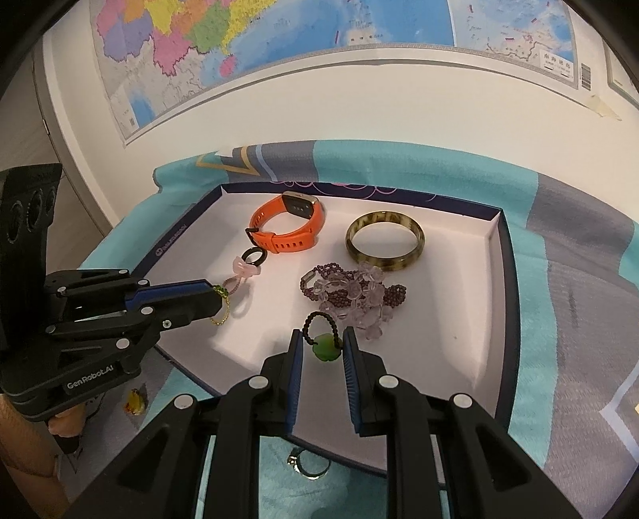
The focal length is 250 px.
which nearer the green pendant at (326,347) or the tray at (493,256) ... The green pendant.
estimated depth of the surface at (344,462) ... 76 millimeters.
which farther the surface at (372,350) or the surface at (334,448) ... The surface at (372,350).
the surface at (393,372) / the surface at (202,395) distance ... 121 millimeters.
